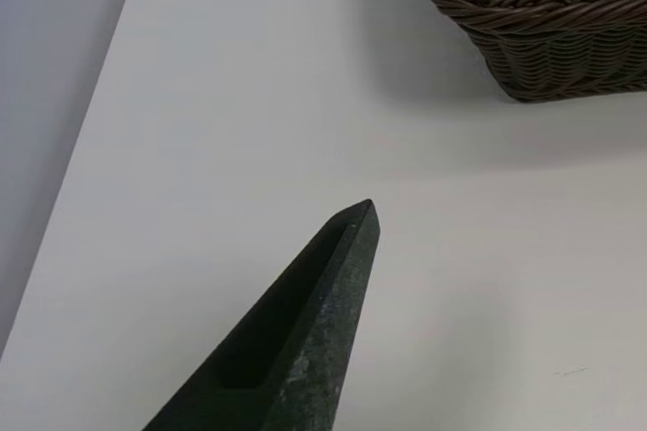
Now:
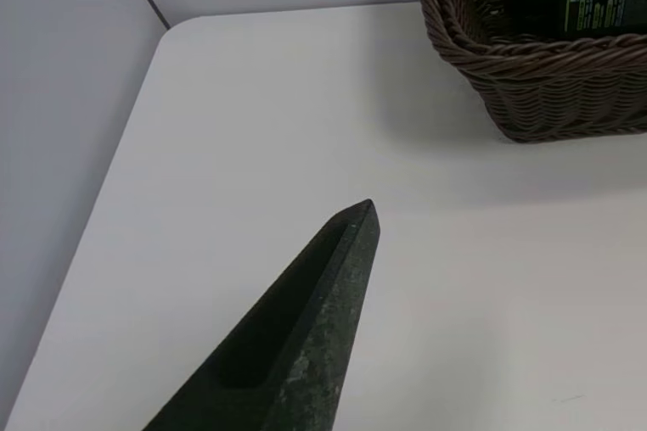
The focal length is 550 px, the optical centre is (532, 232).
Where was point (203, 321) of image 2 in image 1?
[194, 295]
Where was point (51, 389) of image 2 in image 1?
[38, 368]
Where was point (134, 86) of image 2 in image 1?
[106, 39]
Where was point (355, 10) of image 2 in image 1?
out of view
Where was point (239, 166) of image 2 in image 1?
[224, 128]
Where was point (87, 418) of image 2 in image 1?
[79, 398]
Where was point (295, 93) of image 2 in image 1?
[280, 47]
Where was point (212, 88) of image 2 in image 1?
[191, 42]
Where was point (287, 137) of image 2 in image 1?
[274, 95]
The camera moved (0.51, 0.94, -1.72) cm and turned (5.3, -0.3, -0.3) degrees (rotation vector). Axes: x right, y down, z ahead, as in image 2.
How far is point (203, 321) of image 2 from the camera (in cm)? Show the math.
Same point in image 1: (194, 295)
Lens distortion: small
With the camera's turn undone = (194, 295) rotated by (-5.3, 0.3, 0.3) degrees = (193, 345)
Shift in y = 345 - 321 = 24 px
Pixels from centre = 345 - 232 = 113 px
Depth = (focal length · move down - pixels from centre · move ahead) / shift = (550 · 0.94 - 113 · (-1.72)) / 24 = (517 - (-194.36)) / 24 = 711.36 / 24 = 29.6 cm
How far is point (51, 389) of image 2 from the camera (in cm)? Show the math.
Same point in image 1: (38, 368)
Lens distortion: too large to triangulate
Estimated depth ≈ 27.8 cm
